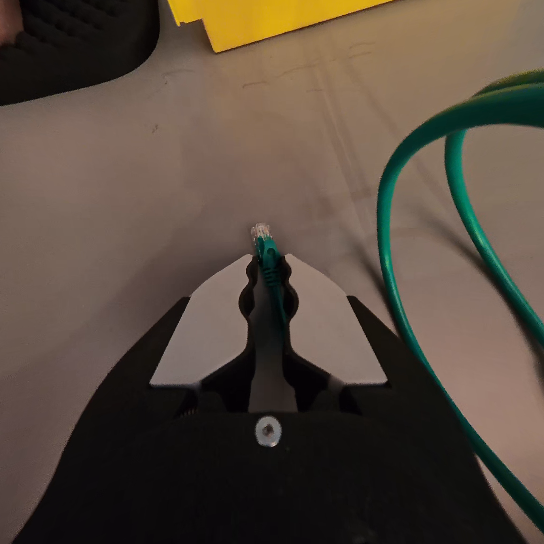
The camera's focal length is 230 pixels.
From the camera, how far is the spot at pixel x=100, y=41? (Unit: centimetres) 17 cm
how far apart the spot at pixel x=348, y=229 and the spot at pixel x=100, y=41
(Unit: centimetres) 23 cm
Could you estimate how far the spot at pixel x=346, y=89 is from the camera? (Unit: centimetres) 17 cm
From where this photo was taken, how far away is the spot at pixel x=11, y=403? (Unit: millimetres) 142 mm
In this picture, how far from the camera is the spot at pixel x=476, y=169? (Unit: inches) 6 in
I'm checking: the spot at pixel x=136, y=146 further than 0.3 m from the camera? No
